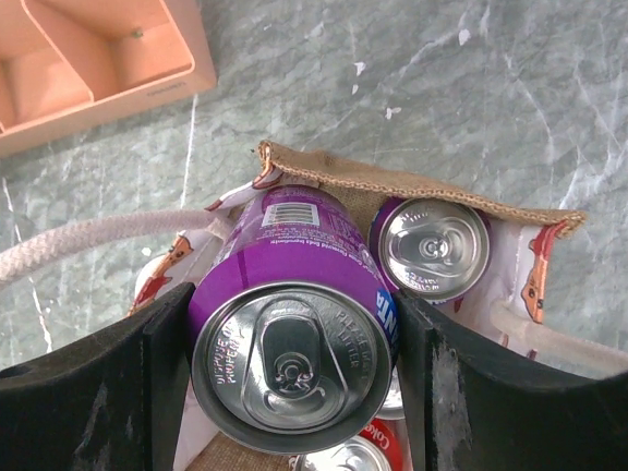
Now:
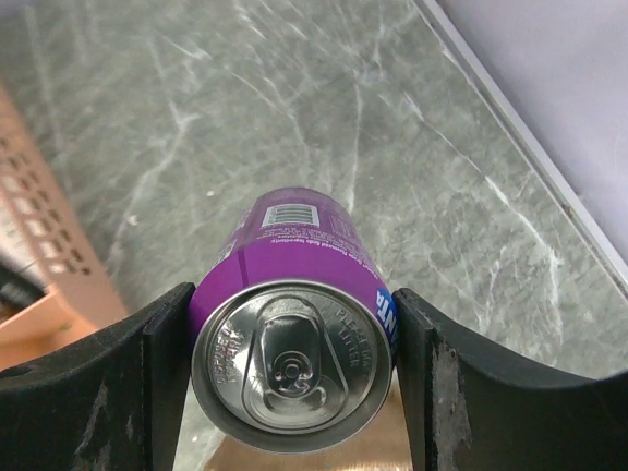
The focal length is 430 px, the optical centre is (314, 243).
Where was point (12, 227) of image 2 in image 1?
out of view
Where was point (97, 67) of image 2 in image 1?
out of view
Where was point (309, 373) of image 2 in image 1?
moved
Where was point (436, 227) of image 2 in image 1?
[602, 28]
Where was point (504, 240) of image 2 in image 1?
out of view
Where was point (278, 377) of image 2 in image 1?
moved
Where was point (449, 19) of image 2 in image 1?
out of view
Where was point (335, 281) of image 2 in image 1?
moved
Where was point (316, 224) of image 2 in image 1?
moved
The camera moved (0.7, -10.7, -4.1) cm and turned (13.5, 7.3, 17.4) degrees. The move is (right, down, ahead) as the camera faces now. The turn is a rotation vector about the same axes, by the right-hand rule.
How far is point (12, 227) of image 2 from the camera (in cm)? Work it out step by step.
Match in image 1: out of view, so can't triangulate
Depth ≈ 35.7 cm
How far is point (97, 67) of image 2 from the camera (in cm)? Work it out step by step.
Match in image 1: out of view, so can't triangulate
Depth ≈ 41.8 cm
